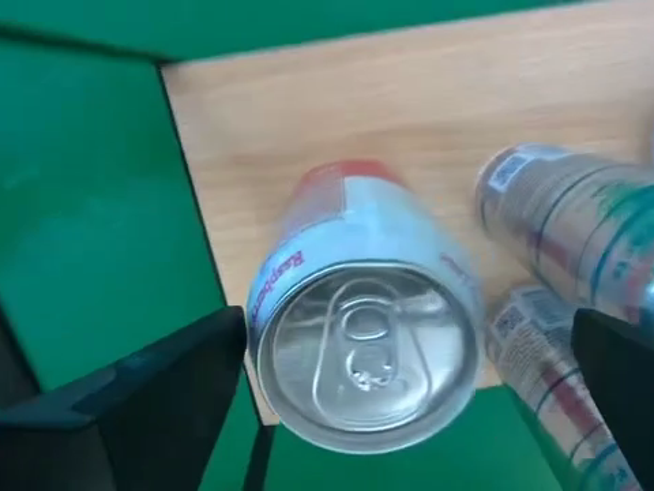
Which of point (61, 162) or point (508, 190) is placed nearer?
point (508, 190)

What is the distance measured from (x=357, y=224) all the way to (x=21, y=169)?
0.743 feet

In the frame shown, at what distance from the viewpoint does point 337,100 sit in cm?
19.8

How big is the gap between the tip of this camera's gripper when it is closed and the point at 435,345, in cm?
0.9

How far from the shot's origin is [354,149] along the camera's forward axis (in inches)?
8.08

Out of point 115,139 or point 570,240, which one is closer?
point 570,240

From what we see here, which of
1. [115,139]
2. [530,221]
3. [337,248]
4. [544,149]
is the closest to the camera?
[337,248]

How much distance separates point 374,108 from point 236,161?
0.068 metres

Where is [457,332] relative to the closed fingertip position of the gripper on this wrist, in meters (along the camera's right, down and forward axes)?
(0.012, 0.002, 0.001)

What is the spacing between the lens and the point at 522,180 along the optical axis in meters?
0.169

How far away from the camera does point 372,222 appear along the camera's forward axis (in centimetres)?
11.8

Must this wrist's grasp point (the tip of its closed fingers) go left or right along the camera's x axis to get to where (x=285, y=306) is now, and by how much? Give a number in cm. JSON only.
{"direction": "left", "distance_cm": 3.1}

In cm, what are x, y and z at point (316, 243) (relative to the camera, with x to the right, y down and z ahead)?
(-0.2, -0.1, 11.3)

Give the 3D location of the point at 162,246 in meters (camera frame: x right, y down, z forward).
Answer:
(-0.095, 0.000, 0.268)

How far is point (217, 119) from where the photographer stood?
0.203 metres

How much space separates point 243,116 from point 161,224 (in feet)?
0.314

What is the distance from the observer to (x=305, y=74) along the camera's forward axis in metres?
0.195

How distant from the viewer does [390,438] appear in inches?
4.54

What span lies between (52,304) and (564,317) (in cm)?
29.1

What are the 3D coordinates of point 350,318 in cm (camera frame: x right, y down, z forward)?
(0.6, 1.8, 10.9)

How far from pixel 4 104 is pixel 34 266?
91 millimetres

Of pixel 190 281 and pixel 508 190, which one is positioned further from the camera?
pixel 190 281

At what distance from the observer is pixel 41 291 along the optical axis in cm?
28.2

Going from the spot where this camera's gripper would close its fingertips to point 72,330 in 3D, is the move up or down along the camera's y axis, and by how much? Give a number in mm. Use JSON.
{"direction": "down", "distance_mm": 33}

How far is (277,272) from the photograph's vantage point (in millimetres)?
114

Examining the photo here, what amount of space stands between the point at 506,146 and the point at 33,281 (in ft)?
0.918

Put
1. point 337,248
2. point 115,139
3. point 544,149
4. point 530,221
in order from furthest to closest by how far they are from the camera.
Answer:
point 115,139
point 544,149
point 530,221
point 337,248
